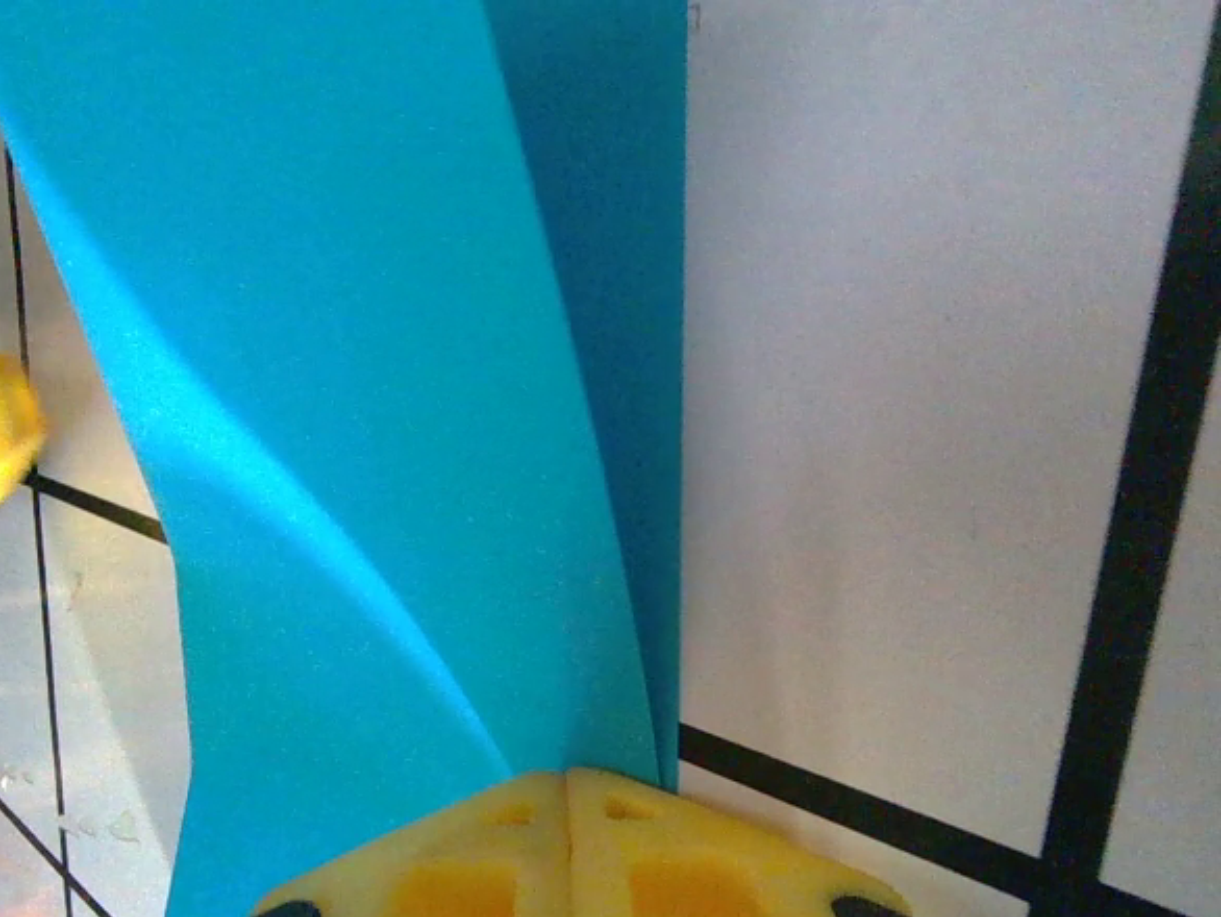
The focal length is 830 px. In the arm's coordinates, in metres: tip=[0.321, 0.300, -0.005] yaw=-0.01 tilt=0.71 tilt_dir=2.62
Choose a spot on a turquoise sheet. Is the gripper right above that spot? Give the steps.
Turquoise sheet: pixel (284, 199)
Going straight down, the gripper lands at: (571, 812)
Offset right in the image ≈ -0.022 m
Offset up in the image ≈ 0.068 m
Image right, in the arm's axes = (cos(yaw), sin(yaw)) = (cos(-0.01), sin(-0.01)) = (1.000, -0.010)
Image up, in the arm's axes = (-sin(yaw), cos(yaw)) = (0.010, 1.000)
Move = offset right × image right + offset up × image up = -0.022 × (1.000, -0.010) + 0.068 × (0.010, 1.000) = (-0.021, 0.068) m
Target = tip + move = (0.321, 0.300) + (-0.021, 0.068) = (0.300, 0.368) m
Length of the move = √((-0.021)² + 0.068²) = 0.071 m
Lined up (within 0.02 m)? 0.071 ≥ 0.02, so no
